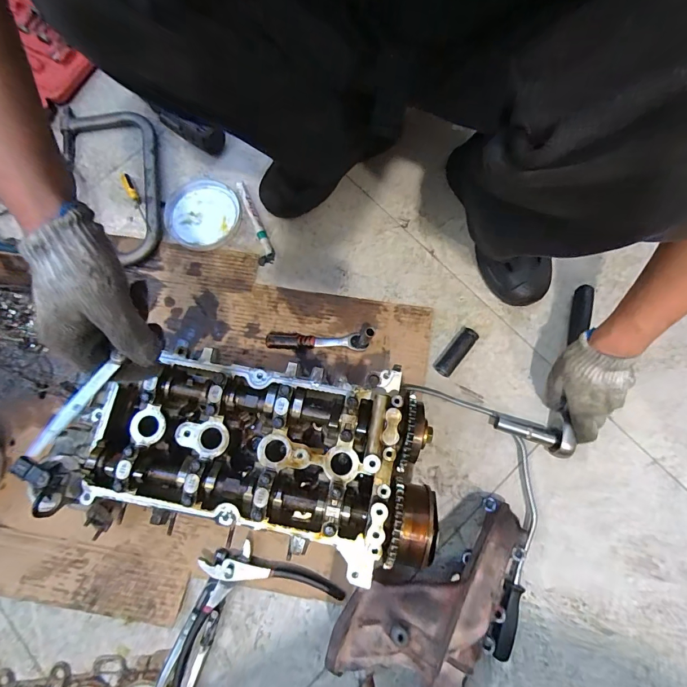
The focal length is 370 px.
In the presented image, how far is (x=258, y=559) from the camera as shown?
1.663ft

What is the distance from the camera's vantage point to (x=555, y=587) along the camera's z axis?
498 mm

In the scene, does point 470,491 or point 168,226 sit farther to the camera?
point 168,226

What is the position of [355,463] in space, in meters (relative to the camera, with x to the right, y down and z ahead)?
(0.013, 0.135, 0.419)

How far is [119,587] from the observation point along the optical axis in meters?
0.50

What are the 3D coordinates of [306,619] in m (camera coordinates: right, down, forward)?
(-0.050, 0.370, 0.500)

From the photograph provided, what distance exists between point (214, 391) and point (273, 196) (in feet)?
1.10

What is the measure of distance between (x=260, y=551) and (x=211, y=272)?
1.383ft

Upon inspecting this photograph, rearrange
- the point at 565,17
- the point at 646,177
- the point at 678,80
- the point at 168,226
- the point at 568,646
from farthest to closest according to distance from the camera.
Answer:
the point at 168,226 → the point at 568,646 → the point at 565,17 → the point at 646,177 → the point at 678,80

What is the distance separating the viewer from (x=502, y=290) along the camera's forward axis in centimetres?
55.5

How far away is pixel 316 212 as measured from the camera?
62.3 centimetres

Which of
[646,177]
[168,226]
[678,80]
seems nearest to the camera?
[678,80]

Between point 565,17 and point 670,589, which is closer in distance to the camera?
point 565,17

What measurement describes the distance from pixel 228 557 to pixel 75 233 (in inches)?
17.46

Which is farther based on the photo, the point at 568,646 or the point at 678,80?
the point at 568,646

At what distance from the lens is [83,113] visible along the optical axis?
2.209ft

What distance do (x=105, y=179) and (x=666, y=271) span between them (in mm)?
816

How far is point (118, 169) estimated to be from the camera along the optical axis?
652 millimetres

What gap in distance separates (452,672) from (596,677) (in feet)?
0.83

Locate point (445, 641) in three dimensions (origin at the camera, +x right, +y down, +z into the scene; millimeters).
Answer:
(103, 301, 377)

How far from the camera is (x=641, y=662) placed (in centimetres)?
48.0

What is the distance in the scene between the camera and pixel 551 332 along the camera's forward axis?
0.57 meters

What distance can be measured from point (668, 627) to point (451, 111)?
2.350 ft
